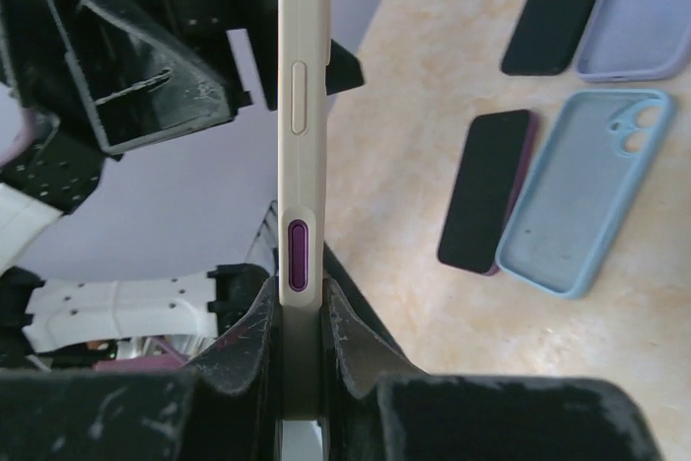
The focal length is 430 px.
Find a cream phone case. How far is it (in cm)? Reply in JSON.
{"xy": [298, 113], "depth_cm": 10.7}
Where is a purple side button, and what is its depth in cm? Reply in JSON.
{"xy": [298, 229], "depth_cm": 11.1}
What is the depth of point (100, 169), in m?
0.312
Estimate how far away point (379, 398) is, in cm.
3.4
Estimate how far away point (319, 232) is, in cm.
11.3
